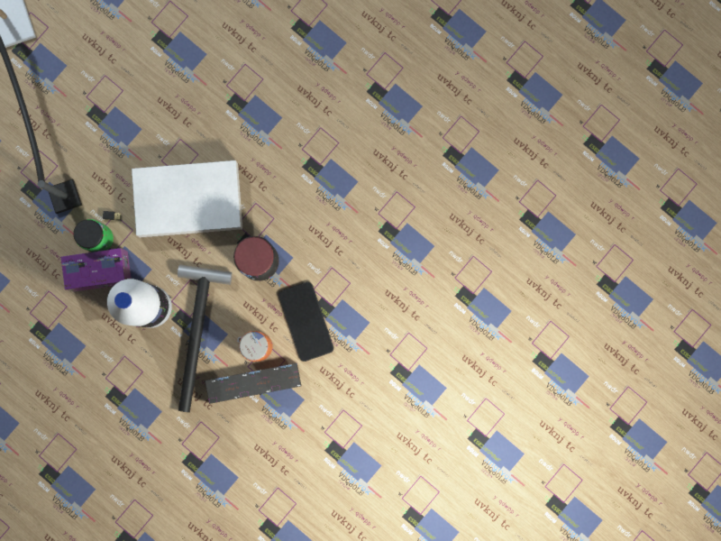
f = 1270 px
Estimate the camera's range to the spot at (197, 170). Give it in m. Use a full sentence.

As far as I can tell, the spot at (197, 170) is 2.62 metres from the camera.

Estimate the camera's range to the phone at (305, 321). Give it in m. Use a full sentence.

As far as I can tell, the phone at (305, 321) is 2.64 metres from the camera.

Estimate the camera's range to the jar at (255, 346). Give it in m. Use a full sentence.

As far as I can tell, the jar at (255, 346) is 2.53 metres from the camera.

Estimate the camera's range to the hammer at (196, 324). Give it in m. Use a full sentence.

As far as I can tell, the hammer at (196, 324) is 2.62 metres from the camera.

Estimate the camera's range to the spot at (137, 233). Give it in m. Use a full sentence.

As far as I can tell, the spot at (137, 233) is 2.62 metres from the camera.

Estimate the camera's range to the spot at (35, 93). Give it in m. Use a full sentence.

As far as I can tell, the spot at (35, 93) is 2.68 metres from the camera.

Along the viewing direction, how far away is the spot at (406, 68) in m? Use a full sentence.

The estimated depth of the spot at (406, 68) from the camera is 2.68 metres.

